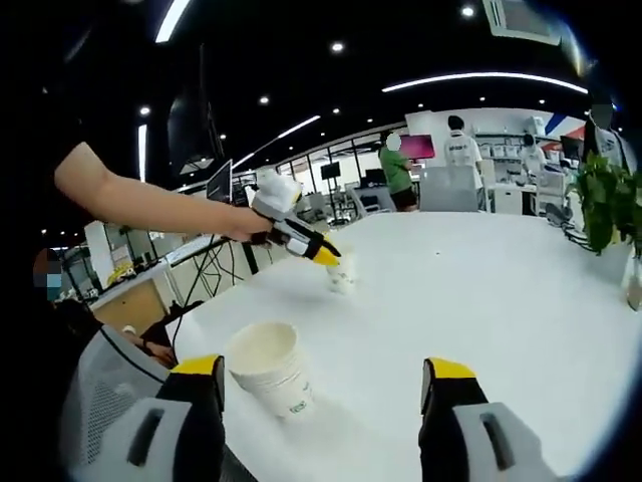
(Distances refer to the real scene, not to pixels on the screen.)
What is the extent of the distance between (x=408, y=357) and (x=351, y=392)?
0.089 metres

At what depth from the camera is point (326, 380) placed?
0.798 ft

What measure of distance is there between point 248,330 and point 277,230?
0.633ft

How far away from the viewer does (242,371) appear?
151 millimetres

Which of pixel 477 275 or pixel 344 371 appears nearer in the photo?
pixel 344 371

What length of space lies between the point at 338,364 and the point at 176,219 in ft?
1.098

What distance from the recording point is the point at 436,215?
0.930 m

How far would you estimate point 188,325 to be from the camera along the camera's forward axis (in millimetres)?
438

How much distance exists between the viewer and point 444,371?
0.081m

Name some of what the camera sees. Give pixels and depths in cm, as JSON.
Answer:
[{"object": "lone cup", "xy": [341, 275], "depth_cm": 43.1}]

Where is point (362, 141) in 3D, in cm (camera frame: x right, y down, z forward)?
(112.3, -332.8, 519.2)

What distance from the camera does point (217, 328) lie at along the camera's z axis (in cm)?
40.5

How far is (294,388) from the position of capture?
0.529 ft

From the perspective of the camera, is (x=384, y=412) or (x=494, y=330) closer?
(x=384, y=412)

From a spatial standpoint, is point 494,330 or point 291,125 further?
point 291,125

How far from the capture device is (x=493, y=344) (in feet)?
0.668

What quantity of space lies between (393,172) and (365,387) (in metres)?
2.384

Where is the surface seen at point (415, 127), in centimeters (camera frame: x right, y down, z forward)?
(224.2, -319.2, 399.1)
